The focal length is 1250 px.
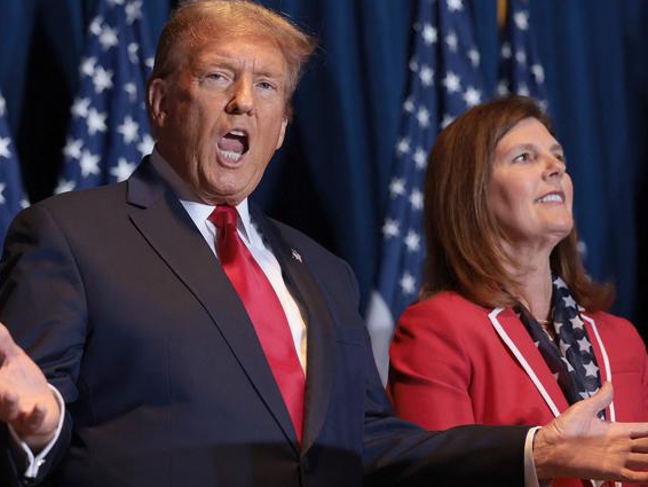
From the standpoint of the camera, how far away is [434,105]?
4.71 m

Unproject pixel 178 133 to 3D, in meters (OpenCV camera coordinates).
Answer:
(-0.28, -0.21, 2.41)

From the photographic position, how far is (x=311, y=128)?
473cm

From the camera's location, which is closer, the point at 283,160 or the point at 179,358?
the point at 179,358

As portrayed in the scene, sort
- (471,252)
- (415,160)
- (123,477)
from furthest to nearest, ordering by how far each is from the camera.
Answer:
1. (415,160)
2. (471,252)
3. (123,477)

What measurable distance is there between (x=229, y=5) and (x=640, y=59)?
325 centimetres

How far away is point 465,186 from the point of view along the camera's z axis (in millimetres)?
2950

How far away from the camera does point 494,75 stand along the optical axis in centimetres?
506

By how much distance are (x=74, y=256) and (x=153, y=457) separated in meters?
0.36

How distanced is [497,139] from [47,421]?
4.98 feet

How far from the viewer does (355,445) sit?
2.31 meters

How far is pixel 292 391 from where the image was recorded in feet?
7.26

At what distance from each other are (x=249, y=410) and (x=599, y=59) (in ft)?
11.7

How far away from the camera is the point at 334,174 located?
15.5 ft

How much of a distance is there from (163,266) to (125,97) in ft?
6.68

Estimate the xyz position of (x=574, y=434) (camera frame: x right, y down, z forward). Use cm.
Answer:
(45, 34, 224)

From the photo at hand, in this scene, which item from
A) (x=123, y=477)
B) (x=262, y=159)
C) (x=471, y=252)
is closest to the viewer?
(x=123, y=477)

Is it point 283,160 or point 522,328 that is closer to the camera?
point 522,328

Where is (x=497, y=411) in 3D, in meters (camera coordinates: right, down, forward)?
(0.37, 0.36, 2.64)

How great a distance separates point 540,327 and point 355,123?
2097 millimetres

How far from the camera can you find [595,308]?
10.0 ft

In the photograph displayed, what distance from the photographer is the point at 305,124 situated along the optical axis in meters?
4.73

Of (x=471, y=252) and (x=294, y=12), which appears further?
(x=294, y=12)
